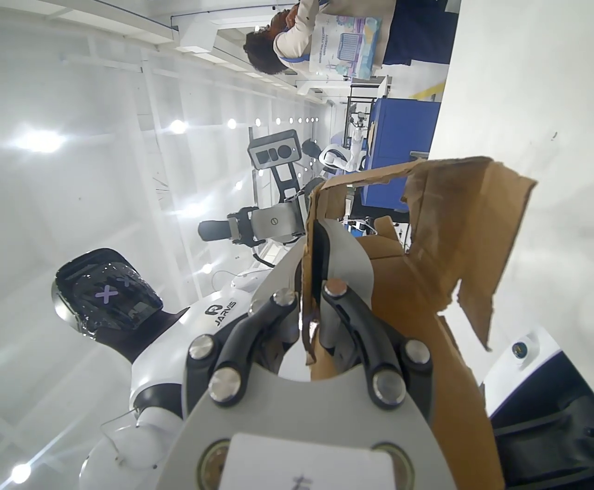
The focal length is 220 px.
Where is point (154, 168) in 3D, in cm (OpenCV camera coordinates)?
(-281.4, -112.0, 383.8)

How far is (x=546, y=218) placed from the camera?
27.5 centimetres

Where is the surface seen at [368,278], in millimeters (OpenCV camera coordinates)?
(26, 20, 96)

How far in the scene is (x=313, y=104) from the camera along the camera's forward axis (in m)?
7.334

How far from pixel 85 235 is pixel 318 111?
276.46 inches

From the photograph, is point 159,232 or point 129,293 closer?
point 129,293

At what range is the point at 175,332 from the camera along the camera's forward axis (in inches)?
16.72

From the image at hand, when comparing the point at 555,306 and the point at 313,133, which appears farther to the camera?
the point at 313,133

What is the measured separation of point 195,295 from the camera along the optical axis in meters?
4.808

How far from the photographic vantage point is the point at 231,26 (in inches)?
142.36

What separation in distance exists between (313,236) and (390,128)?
4.489 ft

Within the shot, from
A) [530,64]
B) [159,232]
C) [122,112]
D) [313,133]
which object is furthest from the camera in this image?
[313,133]

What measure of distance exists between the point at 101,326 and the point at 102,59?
460.8 cm

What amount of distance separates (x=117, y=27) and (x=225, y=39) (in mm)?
2284

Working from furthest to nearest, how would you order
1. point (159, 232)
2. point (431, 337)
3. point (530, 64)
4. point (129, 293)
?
point (159, 232) → point (129, 293) → point (530, 64) → point (431, 337)

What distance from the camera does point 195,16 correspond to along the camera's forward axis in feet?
11.375

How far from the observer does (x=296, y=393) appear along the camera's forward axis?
5.7 cm

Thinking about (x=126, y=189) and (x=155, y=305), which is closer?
(x=155, y=305)

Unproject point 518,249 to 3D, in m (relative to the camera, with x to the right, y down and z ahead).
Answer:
(0.300, 0.028, 0.317)

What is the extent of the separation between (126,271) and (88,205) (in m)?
3.827

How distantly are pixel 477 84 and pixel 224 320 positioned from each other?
0.723 m

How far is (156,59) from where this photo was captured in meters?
3.680

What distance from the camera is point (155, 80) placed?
373.3 centimetres
